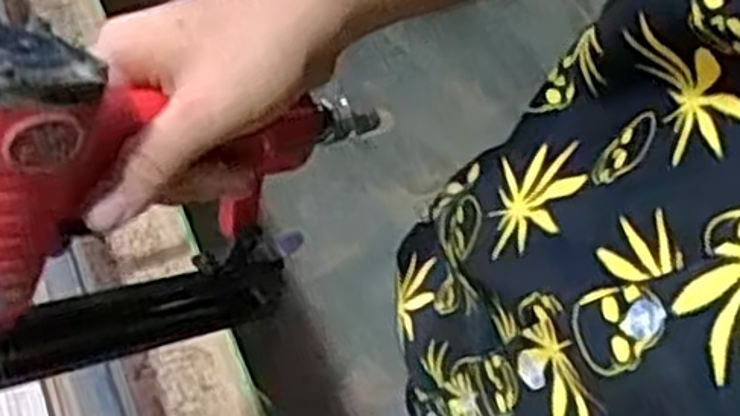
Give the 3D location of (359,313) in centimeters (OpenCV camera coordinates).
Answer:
(-1.9, 16.1, 158.2)

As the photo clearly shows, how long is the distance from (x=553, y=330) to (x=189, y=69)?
0.174m

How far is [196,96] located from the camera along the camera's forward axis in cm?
40.0

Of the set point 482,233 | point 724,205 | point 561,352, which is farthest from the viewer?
point 482,233

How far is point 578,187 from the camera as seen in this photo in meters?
0.418

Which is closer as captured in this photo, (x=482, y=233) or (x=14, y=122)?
(x=14, y=122)

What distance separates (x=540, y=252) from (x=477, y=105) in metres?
1.303

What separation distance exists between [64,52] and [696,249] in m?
0.230

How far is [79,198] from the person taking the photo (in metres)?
0.400

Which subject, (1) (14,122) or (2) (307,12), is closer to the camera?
(1) (14,122)

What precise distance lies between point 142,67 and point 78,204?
6.3 cm

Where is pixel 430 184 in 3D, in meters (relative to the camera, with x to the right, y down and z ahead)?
(0.098, -0.041, 1.687)

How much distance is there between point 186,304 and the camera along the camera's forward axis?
1.639 feet

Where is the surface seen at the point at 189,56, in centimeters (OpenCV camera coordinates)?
(-7.4, -6.2, 40.4)

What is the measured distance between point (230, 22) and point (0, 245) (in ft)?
0.422

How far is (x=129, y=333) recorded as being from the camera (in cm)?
47.4

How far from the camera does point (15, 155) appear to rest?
1.136ft

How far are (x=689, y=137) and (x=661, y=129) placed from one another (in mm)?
19

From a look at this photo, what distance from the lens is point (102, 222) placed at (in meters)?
0.397

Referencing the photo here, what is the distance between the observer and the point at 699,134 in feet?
1.138

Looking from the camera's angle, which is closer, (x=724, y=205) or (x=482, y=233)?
(x=724, y=205)

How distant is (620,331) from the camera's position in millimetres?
350

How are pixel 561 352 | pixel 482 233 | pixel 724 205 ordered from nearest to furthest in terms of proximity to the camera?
pixel 724 205 < pixel 561 352 < pixel 482 233
